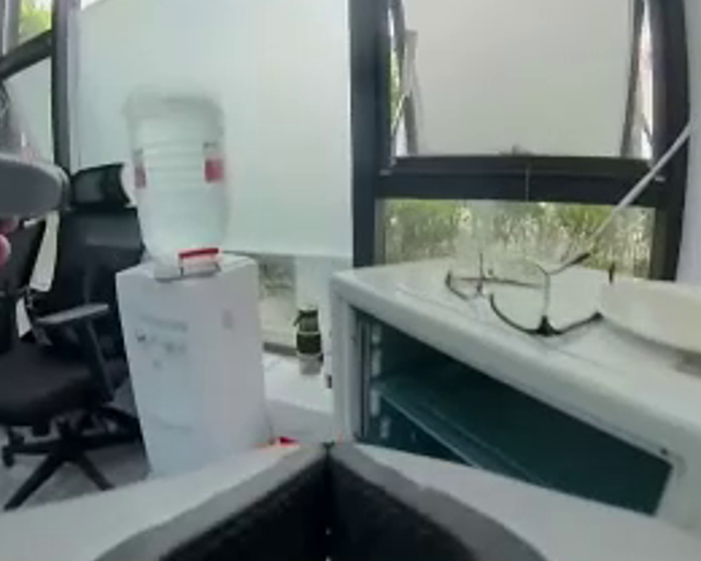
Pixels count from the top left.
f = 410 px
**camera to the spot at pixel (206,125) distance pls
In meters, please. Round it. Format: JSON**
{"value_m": 0.95}

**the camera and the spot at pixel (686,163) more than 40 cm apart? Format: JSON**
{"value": true}

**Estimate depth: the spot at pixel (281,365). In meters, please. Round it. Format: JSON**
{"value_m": 1.53}

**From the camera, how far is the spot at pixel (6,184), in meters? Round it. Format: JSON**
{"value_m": 0.15}

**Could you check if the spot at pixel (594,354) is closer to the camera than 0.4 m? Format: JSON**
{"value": true}

